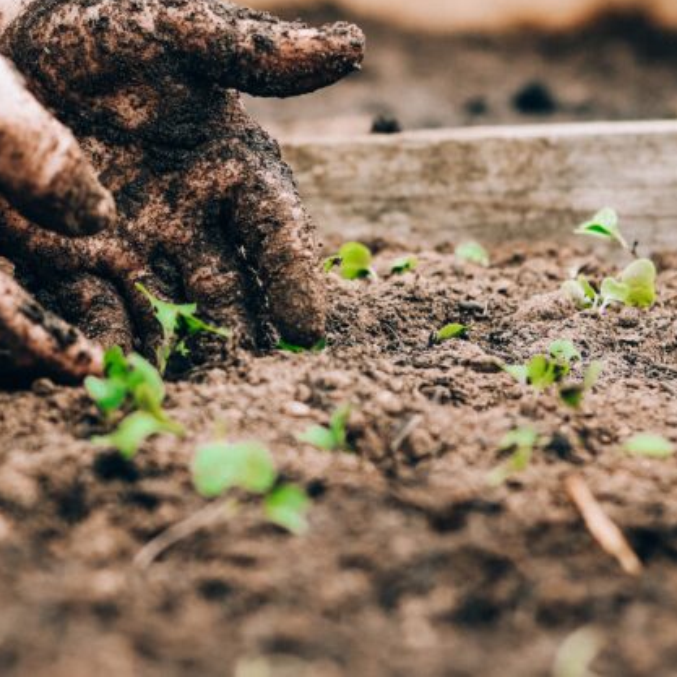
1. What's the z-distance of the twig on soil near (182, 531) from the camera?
67.5 centimeters.
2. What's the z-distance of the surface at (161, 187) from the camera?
87.6 centimeters.
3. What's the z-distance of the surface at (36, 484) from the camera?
70.1 centimeters.
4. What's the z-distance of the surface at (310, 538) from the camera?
66.9 centimeters.
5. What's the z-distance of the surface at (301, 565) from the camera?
65.6 centimeters.
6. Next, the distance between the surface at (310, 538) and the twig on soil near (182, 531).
3.8 centimeters.
